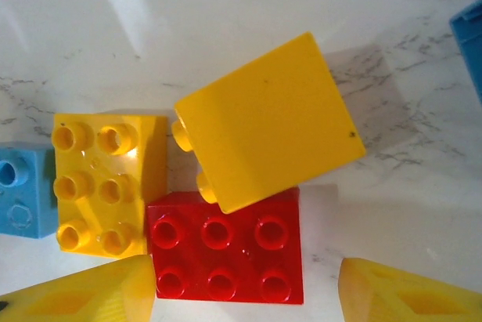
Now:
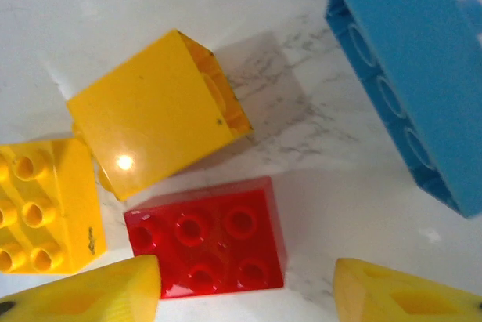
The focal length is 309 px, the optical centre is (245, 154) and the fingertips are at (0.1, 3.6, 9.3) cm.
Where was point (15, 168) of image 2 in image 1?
[98, 140]
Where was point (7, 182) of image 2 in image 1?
[85, 155]
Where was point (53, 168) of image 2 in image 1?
[139, 148]
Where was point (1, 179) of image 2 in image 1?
[78, 149]
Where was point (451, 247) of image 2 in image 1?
out of view
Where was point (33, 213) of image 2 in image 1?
[110, 190]
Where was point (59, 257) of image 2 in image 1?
[131, 241]
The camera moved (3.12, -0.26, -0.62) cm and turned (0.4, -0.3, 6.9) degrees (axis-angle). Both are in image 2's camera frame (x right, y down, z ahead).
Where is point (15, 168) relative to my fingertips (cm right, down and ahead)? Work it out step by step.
In image 1: (98, 140)
Lens distortion: small
Corrected for the turn = (98, 140) rotated by (-0.4, 0.3, -6.9) degrees = (100, 160)
Shift in x = 100 − 15 = 85 px
Pixels from centre = 100 − 245 = -145 px
Depth = (focal length × move right − pixels from centre × move ahead) ÷ shift = (309 × 3.12 − (-145) × (-0.62)) ÷ 85 = (964.08 − 89.9) ÷ 85 = 874.18 ÷ 85 = 10.3 cm
Right of the camera = (x − centre x) × depth ÷ focal length = (15 − 245) × 10.3 ÷ 309 = -7.7 cm
Down from the camera = (y − centre y) × depth ÷ focal length = (168 − 154) × 10.3 ÷ 309 = 0.5 cm
Offset = (right, down, depth) − fingertips = (-7.7, 0.5, 10.3) − (0.1, 3.6, 9.3) = (-7.8, -3.1, 1.0) cm
Would closing now pinch that exact spot? no
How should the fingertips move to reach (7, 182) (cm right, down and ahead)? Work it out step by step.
In image 1: (85, 155)
Lens distortion: small
Corrected for the turn = (85, 155) rotated by (-0.4, 0.3, -6.9) degrees = (88, 176)
Shift in x = 88 − 7 = 81 px
Pixels from centre = 88 − 245 = -157 px
Depth = (focal length × move right − pixels from centre × move ahead) ÷ shift = (309 × 3.12 − (-157) × (-0.62)) ÷ 81 = (964.08 − 97.34) ÷ 81 = 866.74 ÷ 81 = 10.7 cm
Right of the camera ≈ -8.4 cm
Down from the camera ≈ 1.0 cm
Offset = (right, down, depth) − fingertips = (-8.4, 1.0, 10.7) − (0.1, 3.6, 9.3) = (-8.5, -2.6, 1.4) cm
Would closing now pinch that exact spot? no
